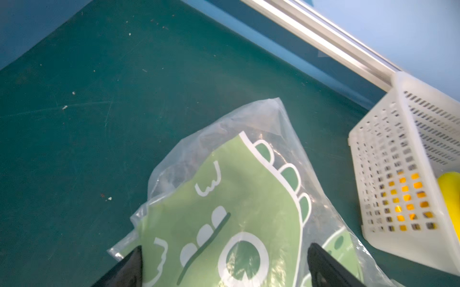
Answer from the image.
The side-to-side move that centers the gripper on the white slotted basket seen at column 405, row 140 is 22.3 cm right.
Ignoring sideways offset, the white slotted basket is ahead of the fingertips along the gripper's pointing direction by 12.3 cm.
